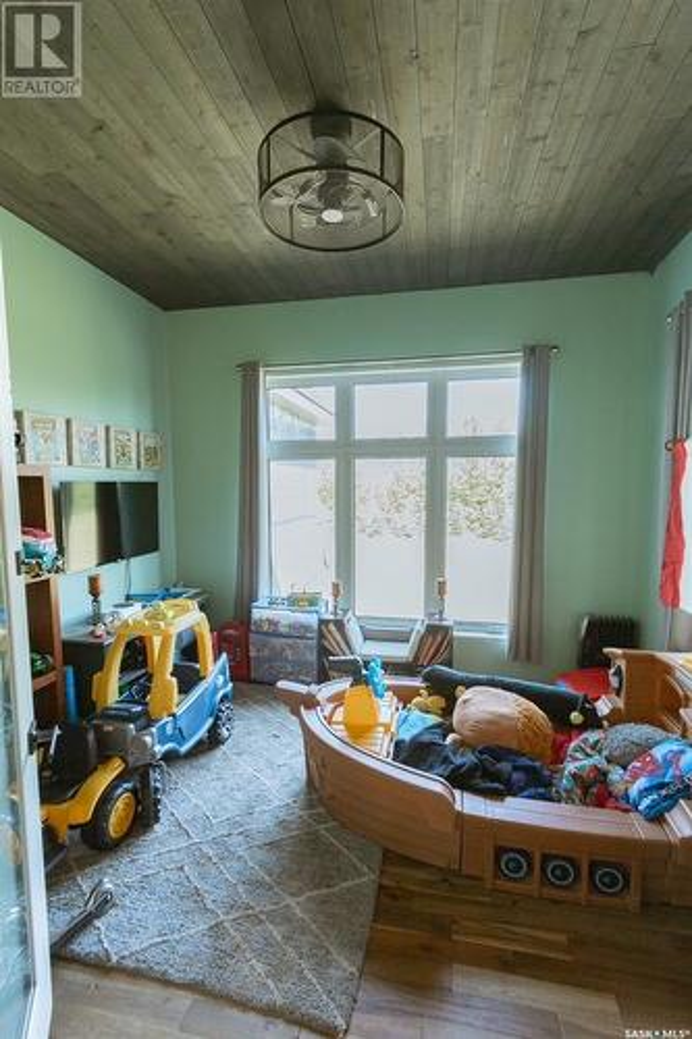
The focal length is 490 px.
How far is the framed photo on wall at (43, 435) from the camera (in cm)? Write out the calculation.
Opposite edges: (43, 413), (43, 466)
Actual span: about 29.3 cm
Span in pixels = 466 - 413 = 53 px
Distance = focal length * actual span / span in pixels = 490 * 29.3 / 53 = 270.9 cm
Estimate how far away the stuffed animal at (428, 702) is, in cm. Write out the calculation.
Opposite edges: (412, 699), (445, 712)
Actual span: about 20.5 cm
Span in pixels = sqrt((445 - 412)^2 + (712 - 699)^2) = 35 px
Distance = focal length * actual span / span in pixels = 490 * 20.5 / 35 = 287.0 cm
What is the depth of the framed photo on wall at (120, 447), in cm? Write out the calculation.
Opposite edges: (122, 426), (122, 470)
Actual span: about 30.7 cm
Span in pixels = 470 - 426 = 44 px
Distance = focal length * actual span / span in pixels = 490 * 30.7 / 44 = 341.9 cm
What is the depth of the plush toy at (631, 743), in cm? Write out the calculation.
Opposite edges: (608, 762), (658, 727)
Actual span: about 26.8 cm
Span in pixels = sqrt((658 - 608)^2 + (762 - 727)^2) = 61 px
Distance = focal length * actual span / span in pixels = 490 * 26.8 / 61 = 215.3 cm
